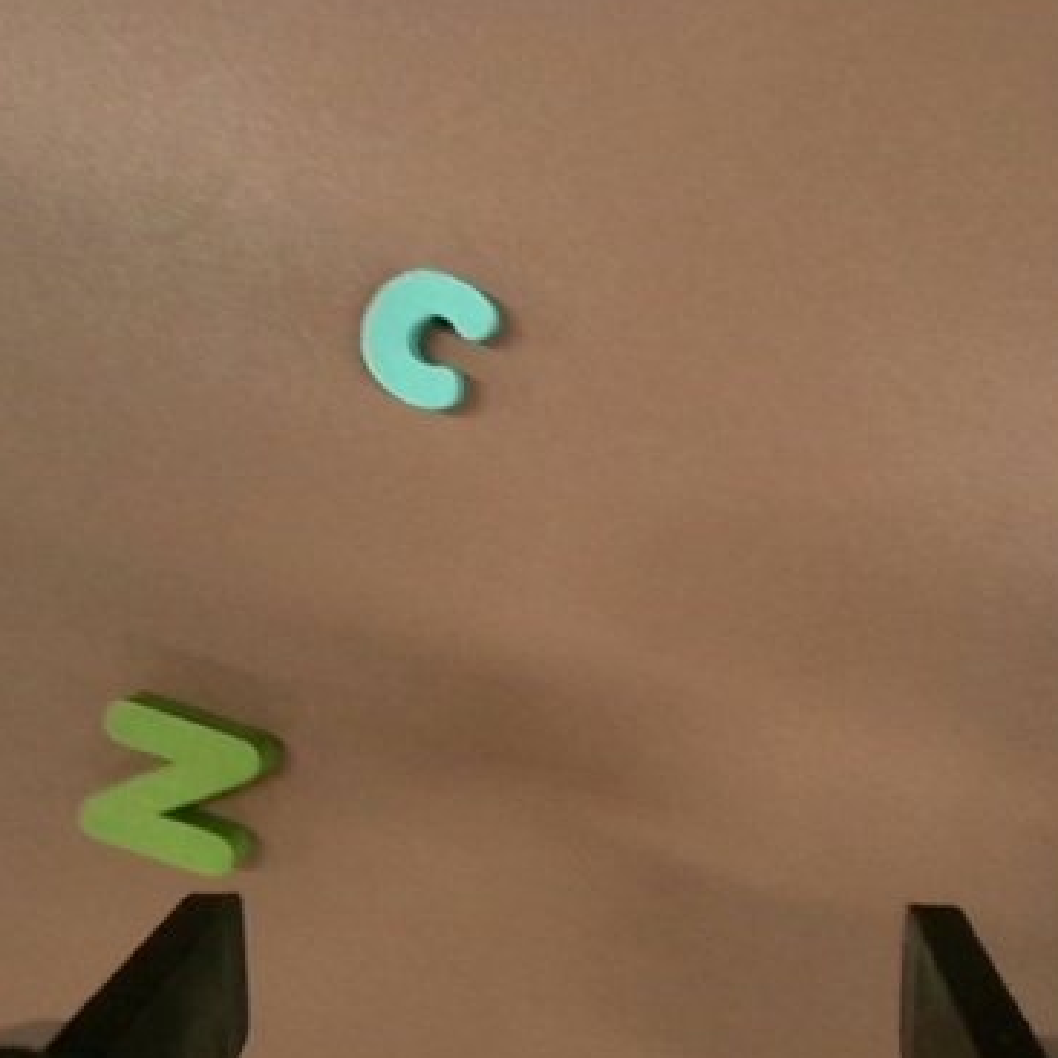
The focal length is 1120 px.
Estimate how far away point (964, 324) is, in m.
0.208
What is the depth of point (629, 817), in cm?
22.3
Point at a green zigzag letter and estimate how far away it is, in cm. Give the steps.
Location: (148, 817)
Edge pixels: (153, 858), (201, 713)
Apparent size = sqrt((201 - 153)^2 + (858 - 713)^2) = 153 px
Physical size: about 3.1 cm
Distance = focal length * physical size / apparent size = 1120 * 3.1 / 153 = 22.7 cm
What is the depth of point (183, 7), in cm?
20.6
